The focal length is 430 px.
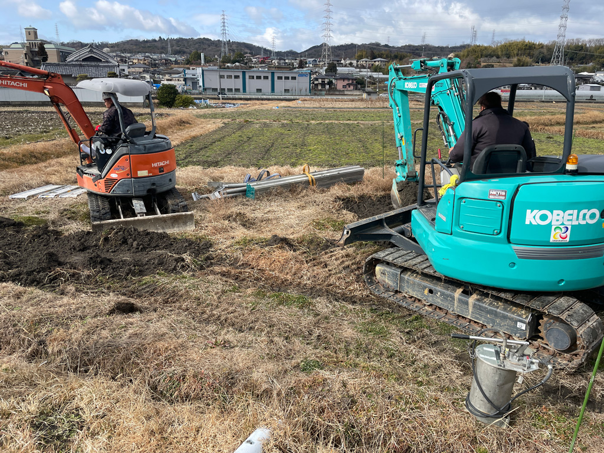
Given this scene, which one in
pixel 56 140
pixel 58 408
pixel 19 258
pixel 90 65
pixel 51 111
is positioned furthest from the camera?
pixel 90 65

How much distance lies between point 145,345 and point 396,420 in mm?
2489

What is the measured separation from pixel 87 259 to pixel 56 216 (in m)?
2.88

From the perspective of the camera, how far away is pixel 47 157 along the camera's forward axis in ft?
50.0

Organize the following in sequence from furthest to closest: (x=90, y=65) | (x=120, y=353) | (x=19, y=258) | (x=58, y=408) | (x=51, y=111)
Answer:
(x=90, y=65)
(x=51, y=111)
(x=19, y=258)
(x=120, y=353)
(x=58, y=408)

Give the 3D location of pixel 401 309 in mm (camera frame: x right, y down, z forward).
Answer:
(1238, 1040, 5379)

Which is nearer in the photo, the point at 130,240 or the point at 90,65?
the point at 130,240

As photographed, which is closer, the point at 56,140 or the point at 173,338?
the point at 173,338

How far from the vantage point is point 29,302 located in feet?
17.0

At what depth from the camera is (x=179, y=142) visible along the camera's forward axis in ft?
64.7

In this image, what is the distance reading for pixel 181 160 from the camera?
1530cm

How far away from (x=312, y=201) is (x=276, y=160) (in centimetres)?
585

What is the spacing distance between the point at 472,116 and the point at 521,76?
2.09 ft

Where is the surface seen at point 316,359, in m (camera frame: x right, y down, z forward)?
(0.14, 1.32, 4.29)

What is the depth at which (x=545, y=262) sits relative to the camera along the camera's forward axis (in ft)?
13.2

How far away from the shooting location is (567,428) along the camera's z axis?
3492mm

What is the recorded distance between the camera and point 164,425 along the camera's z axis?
332 centimetres

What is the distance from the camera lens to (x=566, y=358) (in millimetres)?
4141

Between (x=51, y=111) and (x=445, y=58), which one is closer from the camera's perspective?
(x=445, y=58)

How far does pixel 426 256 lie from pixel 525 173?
67.5 inches

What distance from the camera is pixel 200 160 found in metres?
15.4

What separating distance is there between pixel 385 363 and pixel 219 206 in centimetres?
576

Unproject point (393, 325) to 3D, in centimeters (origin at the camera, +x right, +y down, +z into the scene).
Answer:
(106, 115, 500)
